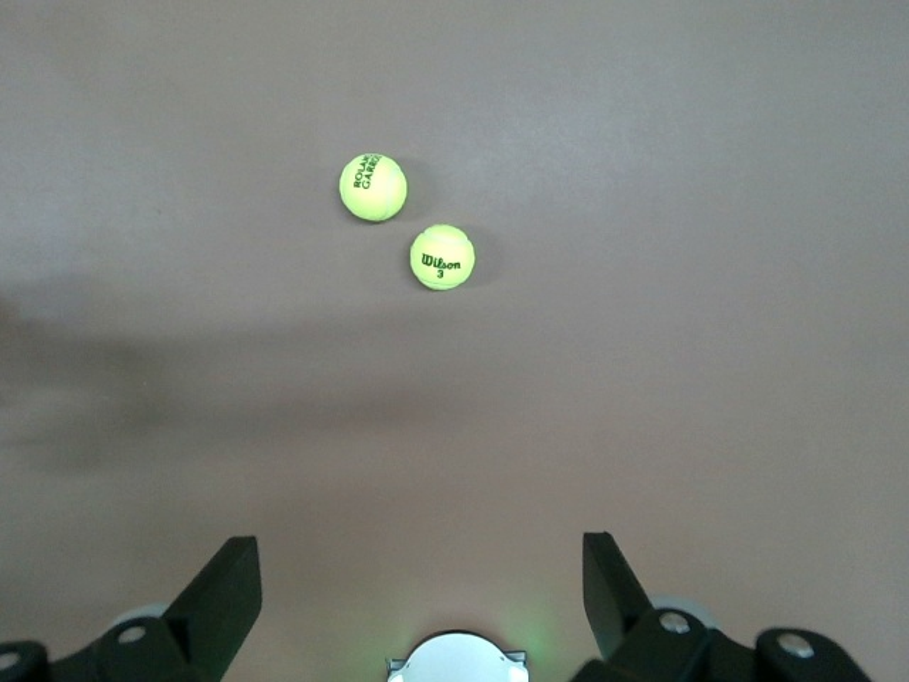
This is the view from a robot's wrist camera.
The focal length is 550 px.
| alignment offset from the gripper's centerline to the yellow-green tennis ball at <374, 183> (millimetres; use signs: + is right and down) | [-67, -171] |
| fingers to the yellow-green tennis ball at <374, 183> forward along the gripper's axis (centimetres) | 39.5 |
